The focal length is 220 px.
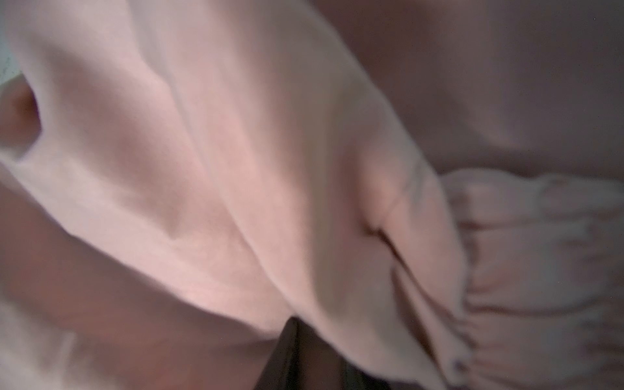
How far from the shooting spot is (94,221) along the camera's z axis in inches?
3.41

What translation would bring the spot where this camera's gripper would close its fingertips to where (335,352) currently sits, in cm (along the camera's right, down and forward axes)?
(0.8, -0.1, -1.7)

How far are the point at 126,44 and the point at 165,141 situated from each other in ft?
0.101

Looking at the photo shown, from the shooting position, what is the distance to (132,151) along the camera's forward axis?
79 mm

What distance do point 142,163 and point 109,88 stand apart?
0.027 metres

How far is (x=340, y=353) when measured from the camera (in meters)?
0.075

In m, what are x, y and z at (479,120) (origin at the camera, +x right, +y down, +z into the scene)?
(0.056, -0.026, 0.076)

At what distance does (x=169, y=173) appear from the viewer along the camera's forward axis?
8.1cm

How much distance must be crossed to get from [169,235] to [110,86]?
53 millimetres

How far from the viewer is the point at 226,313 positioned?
0.101 m

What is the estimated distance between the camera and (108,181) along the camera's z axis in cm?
7.7

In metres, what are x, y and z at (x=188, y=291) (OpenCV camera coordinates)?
(-0.058, 0.038, 0.100)

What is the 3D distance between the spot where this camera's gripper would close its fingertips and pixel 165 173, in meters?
0.082

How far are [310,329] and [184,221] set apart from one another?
0.199 feet

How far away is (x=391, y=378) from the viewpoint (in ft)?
0.236

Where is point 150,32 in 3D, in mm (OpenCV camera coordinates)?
(-52, -50, 69)

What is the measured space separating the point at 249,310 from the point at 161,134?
0.248 feet

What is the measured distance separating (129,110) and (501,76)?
0.129 m

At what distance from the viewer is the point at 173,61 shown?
68 millimetres

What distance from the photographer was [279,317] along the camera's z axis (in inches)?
3.74
